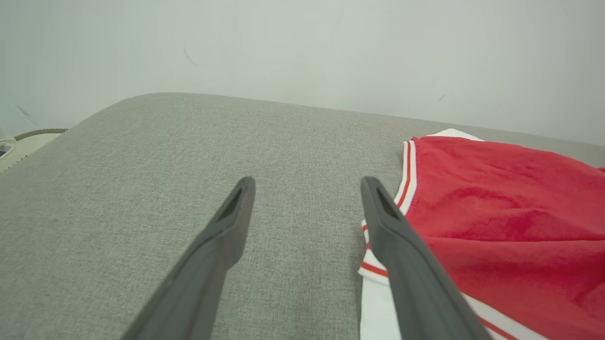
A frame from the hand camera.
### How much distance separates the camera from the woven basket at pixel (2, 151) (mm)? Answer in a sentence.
Along the camera's viewing axis, the woven basket at pixel (2, 151) is 590 mm out.

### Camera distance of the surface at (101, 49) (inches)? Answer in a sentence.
From where the picture was taken, the surface at (101, 49) is about 21.7 in away.

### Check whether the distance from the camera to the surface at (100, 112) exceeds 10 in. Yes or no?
yes

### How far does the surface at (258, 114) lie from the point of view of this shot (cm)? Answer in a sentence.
The camera is separated from the surface at (258, 114) by 37.7 cm.

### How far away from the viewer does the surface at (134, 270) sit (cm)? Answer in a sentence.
The surface at (134, 270) is at a depth of 17.4 cm.

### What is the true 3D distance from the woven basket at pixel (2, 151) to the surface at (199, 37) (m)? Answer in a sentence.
The segment joining the woven basket at pixel (2, 151) and the surface at (199, 37) has a length of 0.551 m.

